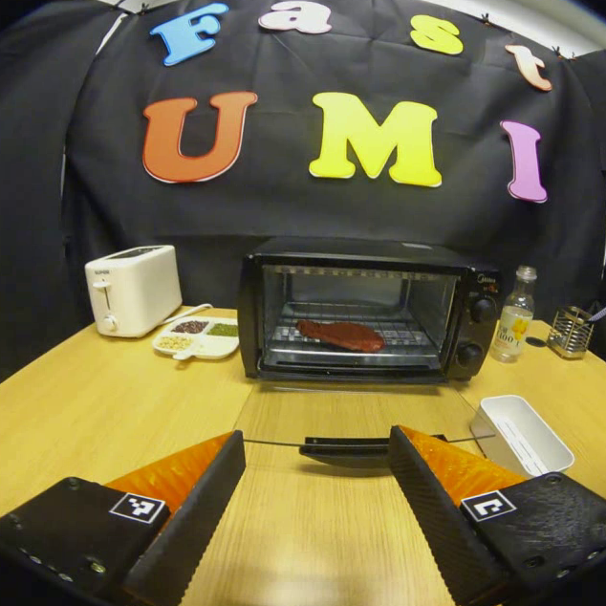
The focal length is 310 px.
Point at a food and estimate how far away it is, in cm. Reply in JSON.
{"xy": [340, 335], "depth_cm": 42.4}
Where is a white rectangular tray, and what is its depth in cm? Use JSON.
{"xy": [521, 433], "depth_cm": 28.2}
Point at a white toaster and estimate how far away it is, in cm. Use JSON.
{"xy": [132, 290], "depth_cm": 45.2}
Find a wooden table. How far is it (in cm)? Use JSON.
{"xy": [93, 414], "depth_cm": 28.3}
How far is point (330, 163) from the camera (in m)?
0.673
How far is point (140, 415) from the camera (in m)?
0.305
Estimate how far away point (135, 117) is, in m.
0.552
